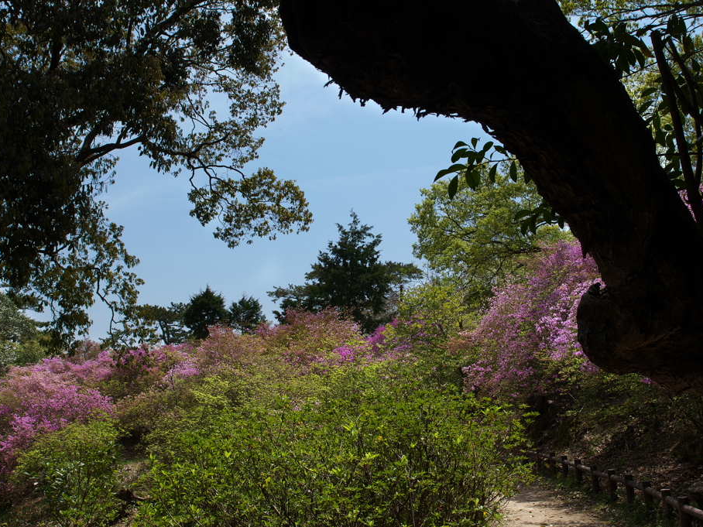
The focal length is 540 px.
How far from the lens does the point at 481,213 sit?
1991 centimetres

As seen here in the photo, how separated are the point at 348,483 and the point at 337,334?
13559mm

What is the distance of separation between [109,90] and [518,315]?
7877 mm

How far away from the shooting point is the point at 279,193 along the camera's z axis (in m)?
10.6

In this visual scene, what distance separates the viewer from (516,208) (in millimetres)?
18722

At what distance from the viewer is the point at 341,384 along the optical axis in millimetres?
8886

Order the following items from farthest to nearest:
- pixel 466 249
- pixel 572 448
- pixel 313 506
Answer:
pixel 466 249
pixel 572 448
pixel 313 506

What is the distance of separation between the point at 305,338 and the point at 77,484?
10267 mm

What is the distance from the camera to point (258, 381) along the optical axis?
10.9 metres

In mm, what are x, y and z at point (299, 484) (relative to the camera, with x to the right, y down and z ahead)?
(-375, 1595, 3897)

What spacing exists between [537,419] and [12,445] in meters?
10.7

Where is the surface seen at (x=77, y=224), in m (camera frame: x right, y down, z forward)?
(-3.98, -0.57, 7.94)

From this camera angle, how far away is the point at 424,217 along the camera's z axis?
2086cm

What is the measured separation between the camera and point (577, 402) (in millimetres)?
8591

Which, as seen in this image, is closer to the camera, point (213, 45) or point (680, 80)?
point (680, 80)

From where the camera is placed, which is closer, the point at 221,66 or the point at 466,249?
the point at 221,66

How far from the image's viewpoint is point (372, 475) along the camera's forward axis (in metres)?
3.99

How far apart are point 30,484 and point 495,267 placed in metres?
15.4

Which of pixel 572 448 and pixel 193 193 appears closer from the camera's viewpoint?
pixel 572 448

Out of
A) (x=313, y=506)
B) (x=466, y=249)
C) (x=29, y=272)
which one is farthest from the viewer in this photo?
(x=466, y=249)

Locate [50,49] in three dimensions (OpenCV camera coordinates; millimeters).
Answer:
(-4805, -3428, 8720)

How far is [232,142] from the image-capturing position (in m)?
11.1

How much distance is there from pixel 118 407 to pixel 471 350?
8.93 metres
